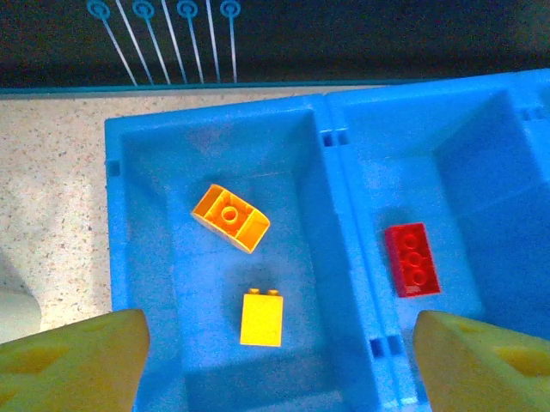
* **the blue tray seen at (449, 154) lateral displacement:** 16 centimeters to the right
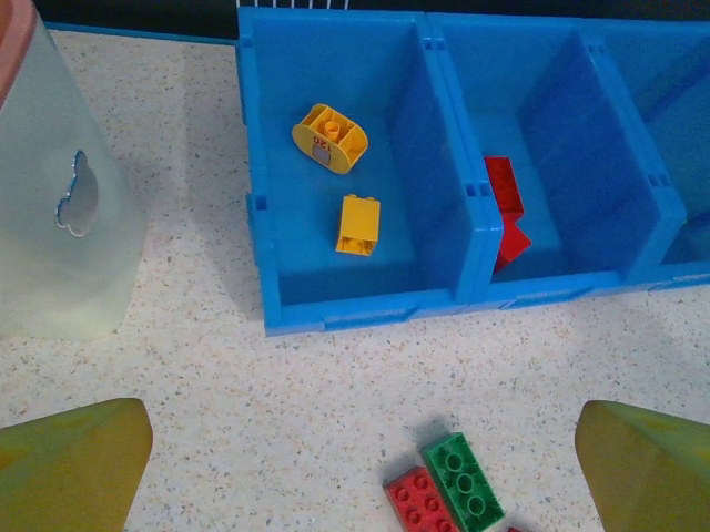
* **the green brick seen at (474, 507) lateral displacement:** 8 centimeters to the right
